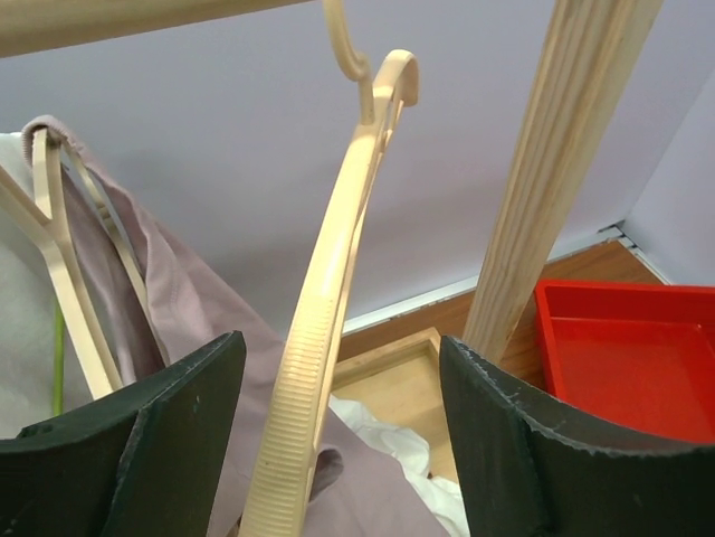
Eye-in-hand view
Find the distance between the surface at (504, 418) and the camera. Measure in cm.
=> 8.1 centimeters
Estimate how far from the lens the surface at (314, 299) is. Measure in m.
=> 0.135 meters
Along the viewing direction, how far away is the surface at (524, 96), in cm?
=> 53.6 centimeters
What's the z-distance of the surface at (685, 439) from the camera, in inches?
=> 22.3 inches
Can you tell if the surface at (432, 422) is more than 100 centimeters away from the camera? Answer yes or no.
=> no
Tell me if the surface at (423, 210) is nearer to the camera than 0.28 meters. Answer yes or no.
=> no
